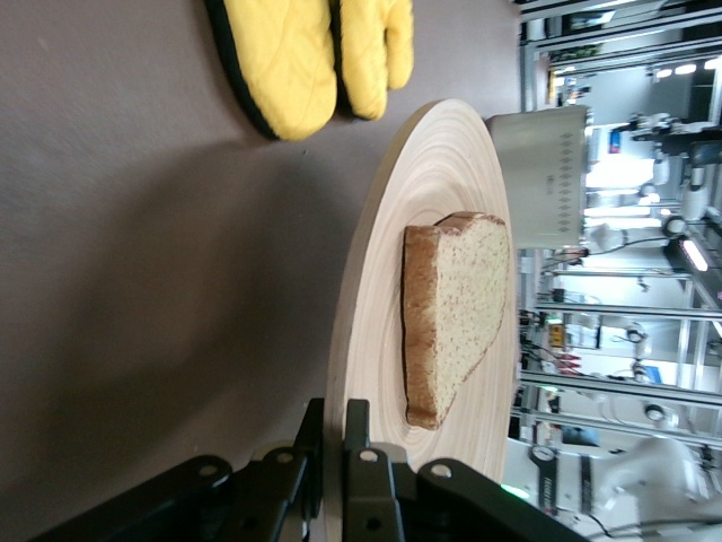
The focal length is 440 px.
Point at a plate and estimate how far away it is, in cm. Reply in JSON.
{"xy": [384, 283], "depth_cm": 20.4}
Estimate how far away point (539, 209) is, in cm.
75.4
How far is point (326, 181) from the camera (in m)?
0.302
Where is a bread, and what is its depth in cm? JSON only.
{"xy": [457, 306], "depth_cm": 24.7}
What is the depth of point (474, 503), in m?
0.097
